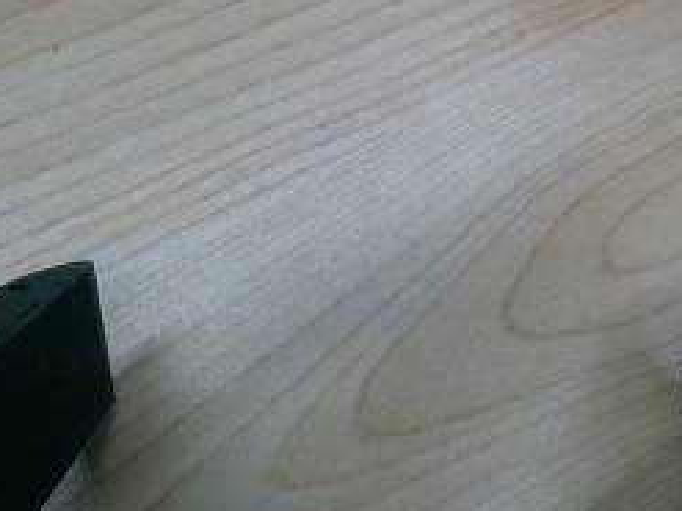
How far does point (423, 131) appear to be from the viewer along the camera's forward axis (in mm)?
152

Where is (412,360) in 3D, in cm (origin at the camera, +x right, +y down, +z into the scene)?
(1.6, 2.3, 12.9)

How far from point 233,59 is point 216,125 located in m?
0.021

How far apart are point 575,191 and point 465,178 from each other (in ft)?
0.090

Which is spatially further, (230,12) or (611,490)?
(230,12)

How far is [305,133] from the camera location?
0.493 feet

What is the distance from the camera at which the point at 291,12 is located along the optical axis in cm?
16.6

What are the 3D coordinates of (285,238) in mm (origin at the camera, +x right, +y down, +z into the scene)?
(-13, -4, 139)

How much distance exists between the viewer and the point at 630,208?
0.146 m

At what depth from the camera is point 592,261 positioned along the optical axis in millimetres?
140

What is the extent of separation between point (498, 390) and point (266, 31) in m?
0.110

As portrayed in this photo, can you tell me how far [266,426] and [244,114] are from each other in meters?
0.077

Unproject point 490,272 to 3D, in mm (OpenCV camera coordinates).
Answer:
(34, 4, 138)

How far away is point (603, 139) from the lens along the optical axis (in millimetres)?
153

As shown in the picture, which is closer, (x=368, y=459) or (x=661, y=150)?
(x=368, y=459)

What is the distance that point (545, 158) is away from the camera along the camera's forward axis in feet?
0.493

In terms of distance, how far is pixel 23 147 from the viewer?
0.146 m

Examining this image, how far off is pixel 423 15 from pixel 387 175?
2.07 inches

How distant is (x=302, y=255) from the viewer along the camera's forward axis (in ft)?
0.451

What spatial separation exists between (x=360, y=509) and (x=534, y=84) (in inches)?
4.52
